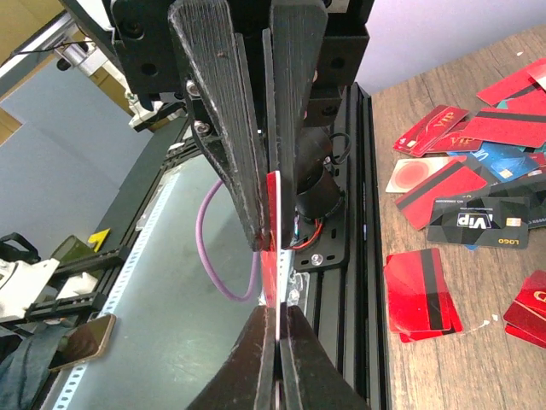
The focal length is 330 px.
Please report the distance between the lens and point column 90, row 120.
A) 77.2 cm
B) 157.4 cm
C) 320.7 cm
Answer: C)
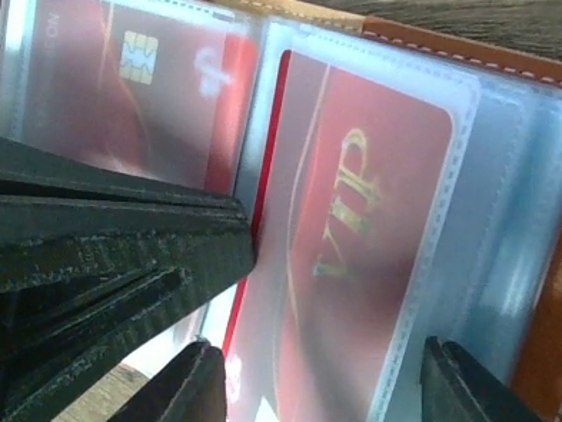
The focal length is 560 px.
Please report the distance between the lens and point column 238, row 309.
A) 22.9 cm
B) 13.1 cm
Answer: B)
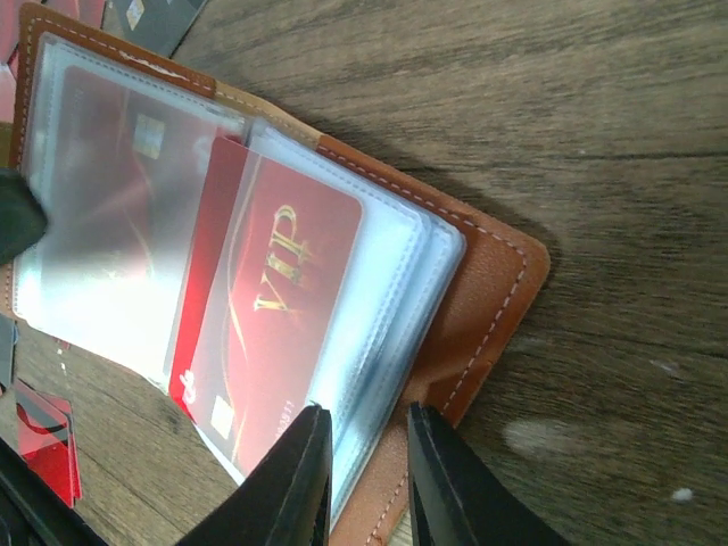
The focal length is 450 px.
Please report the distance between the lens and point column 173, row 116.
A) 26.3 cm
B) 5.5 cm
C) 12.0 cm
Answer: C)
